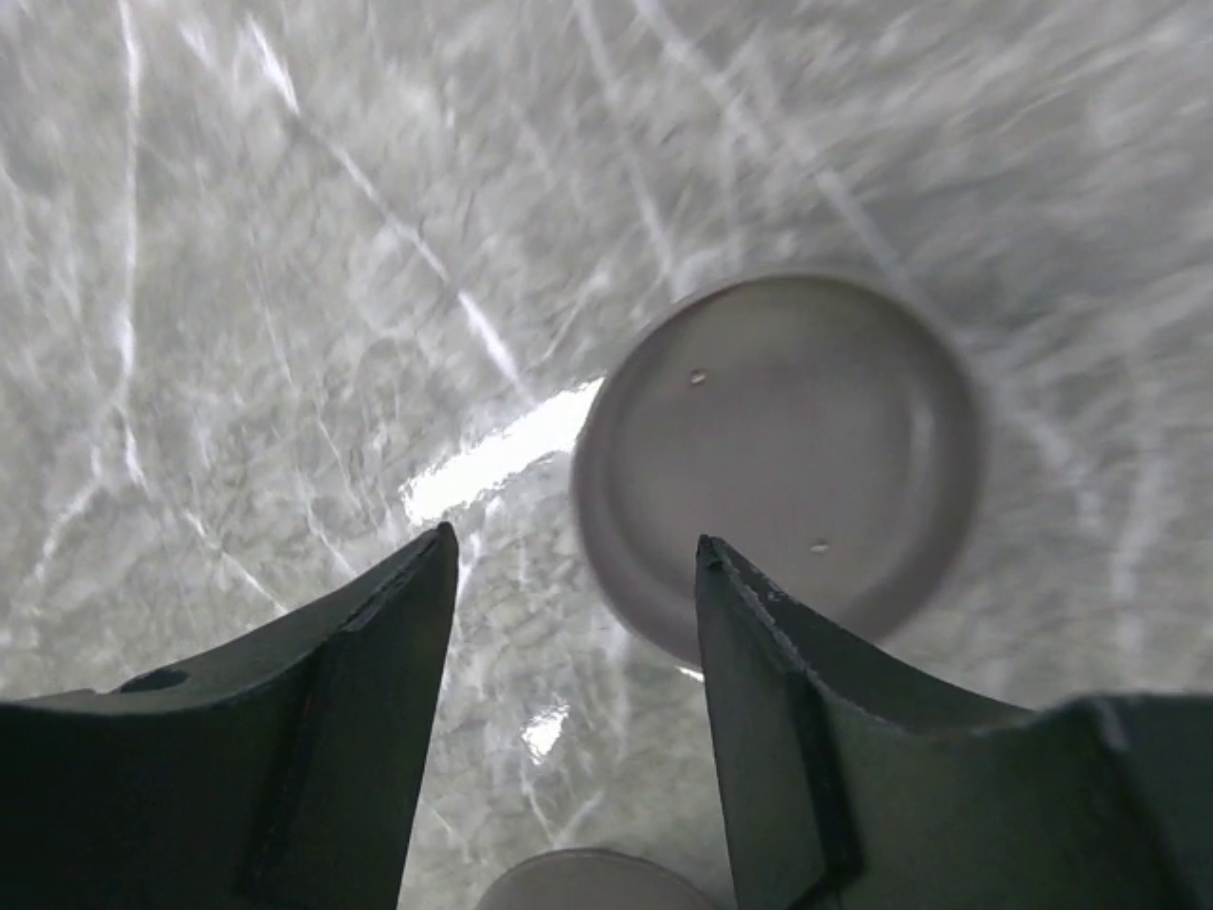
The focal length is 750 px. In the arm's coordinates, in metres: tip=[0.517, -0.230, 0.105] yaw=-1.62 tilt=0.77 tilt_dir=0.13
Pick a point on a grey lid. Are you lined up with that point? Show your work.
Grey lid: pixel (793, 421)
Going straight down, the gripper lands at: (633, 483)
Gap right in the image ≈ 0.048 m
Gap up in the image ≈ 0.020 m
Image right, in the arm's axes = (cos(yaw), sin(yaw)) = (cos(-1.62), sin(-1.62)) = (-0.049, -0.999)
Image up, in the arm's axes = (-sin(yaw), cos(yaw)) = (0.999, -0.049)
Move = gap right * image right + gap up * image up = 0.048 * (-0.049, -0.999) + 0.020 * (0.999, -0.049) = (0.018, -0.049) m
New position = tip + move = (0.517, -0.230) + (0.018, -0.049) = (0.535, -0.279) m
Distance to move = sqrt(0.018^2 + (-0.049)^2) = 0.052 m
Lined up (within 0.02 m)? 0.052 >= 0.02, so no
